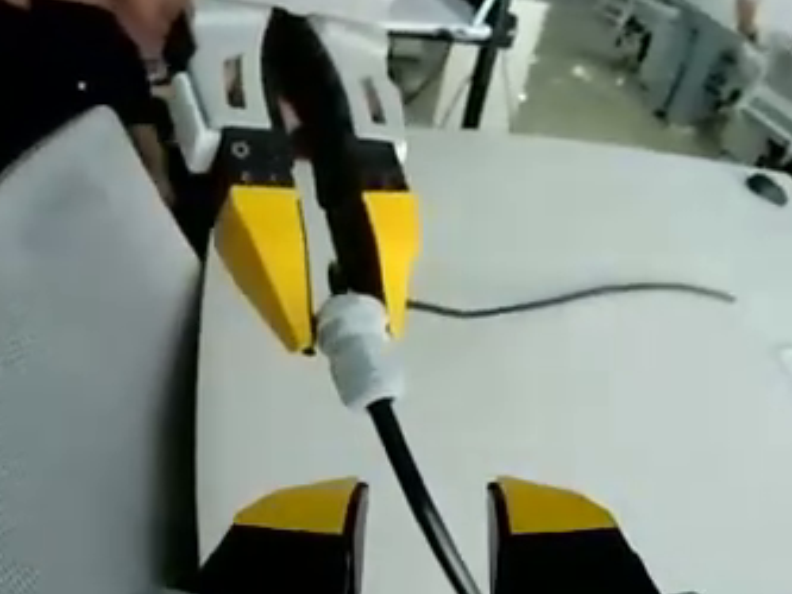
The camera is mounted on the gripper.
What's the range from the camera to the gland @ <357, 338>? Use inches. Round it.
5 in
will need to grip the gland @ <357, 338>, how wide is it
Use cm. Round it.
2 cm
